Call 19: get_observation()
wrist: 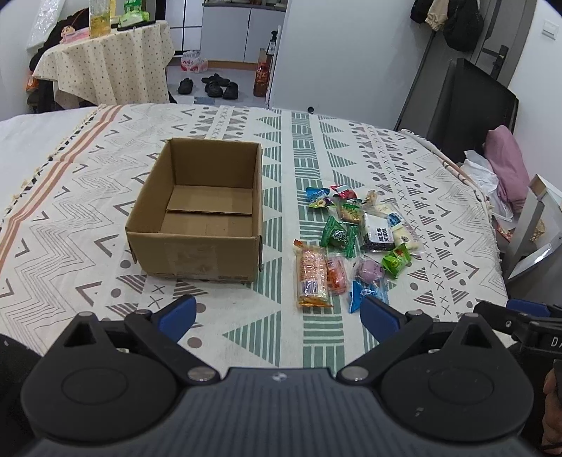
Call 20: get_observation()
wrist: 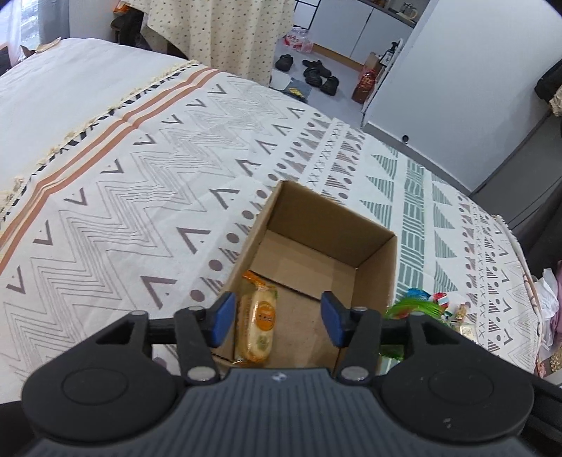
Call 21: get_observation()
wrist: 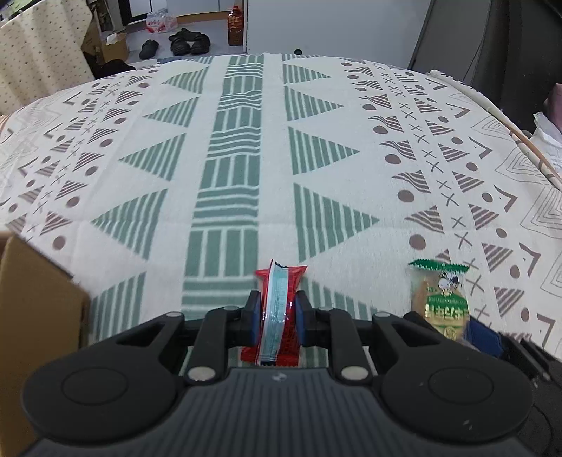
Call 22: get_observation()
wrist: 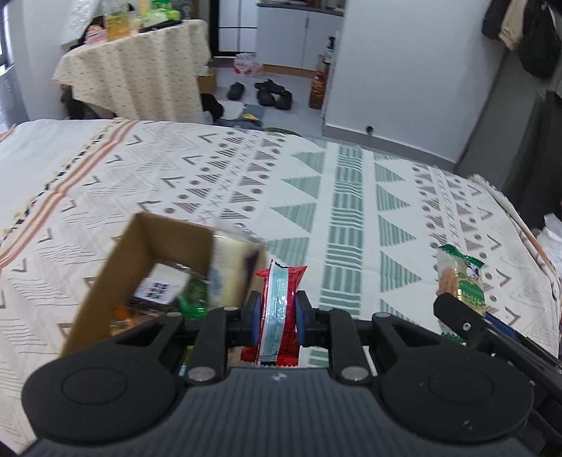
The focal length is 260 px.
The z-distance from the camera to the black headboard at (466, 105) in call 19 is 62.5 cm.
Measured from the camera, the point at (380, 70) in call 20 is 146.3 cm away.
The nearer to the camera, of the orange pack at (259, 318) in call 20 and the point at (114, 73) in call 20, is the orange pack at (259, 318) in call 20.
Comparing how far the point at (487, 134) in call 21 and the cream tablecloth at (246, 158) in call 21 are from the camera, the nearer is the cream tablecloth at (246, 158) in call 21.
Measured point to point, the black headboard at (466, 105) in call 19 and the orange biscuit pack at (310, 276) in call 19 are 81.7 cm apart.
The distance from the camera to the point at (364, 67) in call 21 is 34.4 cm.
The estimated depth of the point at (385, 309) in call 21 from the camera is 16.7 cm.
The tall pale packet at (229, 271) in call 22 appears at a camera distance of 22.2 cm.
